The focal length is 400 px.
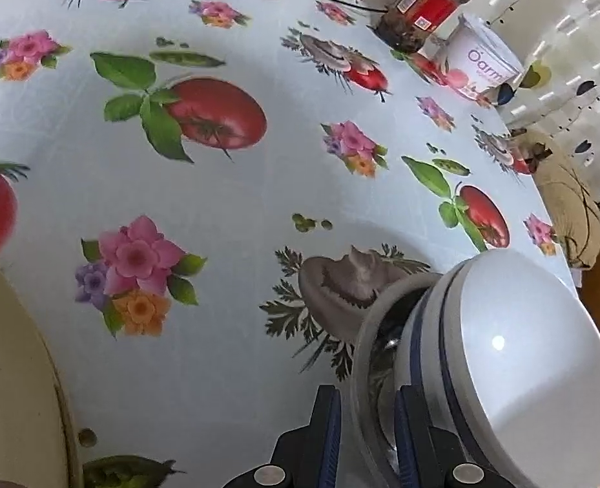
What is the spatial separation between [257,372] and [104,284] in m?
0.077

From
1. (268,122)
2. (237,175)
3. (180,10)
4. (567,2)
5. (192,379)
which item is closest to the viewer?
(192,379)

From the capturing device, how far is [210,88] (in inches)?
9.74

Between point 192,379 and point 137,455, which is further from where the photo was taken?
point 192,379

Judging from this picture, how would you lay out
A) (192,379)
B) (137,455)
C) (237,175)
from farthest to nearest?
(237,175) > (192,379) > (137,455)

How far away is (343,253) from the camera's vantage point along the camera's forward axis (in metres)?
0.227

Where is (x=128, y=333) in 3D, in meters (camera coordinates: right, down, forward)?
(-0.071, 0.034, 0.150)

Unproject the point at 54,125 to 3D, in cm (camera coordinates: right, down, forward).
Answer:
(-13.4, -6.7, 17.9)

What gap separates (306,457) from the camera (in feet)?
0.270

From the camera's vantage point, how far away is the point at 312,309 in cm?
19.7

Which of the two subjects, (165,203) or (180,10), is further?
(180,10)

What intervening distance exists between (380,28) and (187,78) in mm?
306

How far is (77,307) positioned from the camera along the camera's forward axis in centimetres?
14.5

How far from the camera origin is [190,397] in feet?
0.486

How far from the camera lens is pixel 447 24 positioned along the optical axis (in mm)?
489

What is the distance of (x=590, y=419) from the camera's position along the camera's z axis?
133 mm

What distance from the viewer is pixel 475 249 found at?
11.69 inches

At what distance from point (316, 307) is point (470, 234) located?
172 millimetres

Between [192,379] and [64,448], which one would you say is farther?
[192,379]

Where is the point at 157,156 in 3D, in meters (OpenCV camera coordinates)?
(-0.077, -0.048, 0.201)

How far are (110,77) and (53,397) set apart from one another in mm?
192

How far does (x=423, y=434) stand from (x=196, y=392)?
0.320 feet

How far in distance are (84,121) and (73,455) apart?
0.167 metres
